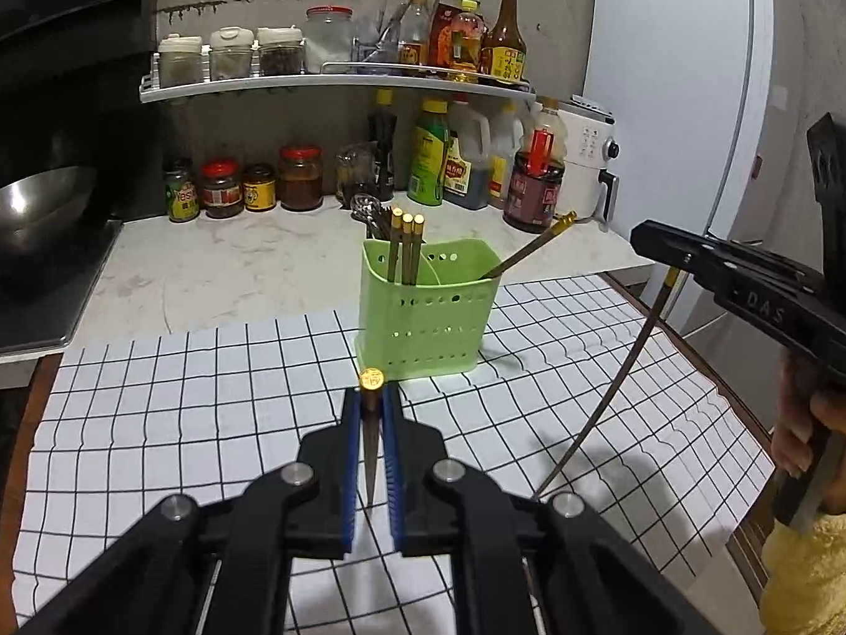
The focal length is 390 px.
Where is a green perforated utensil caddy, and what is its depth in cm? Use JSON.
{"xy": [425, 328], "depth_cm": 38.9}
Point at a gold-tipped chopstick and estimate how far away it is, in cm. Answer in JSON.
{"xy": [567, 218], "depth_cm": 28.7}
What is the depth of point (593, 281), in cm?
63.8
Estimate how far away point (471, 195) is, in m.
0.839
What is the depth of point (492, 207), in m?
0.878
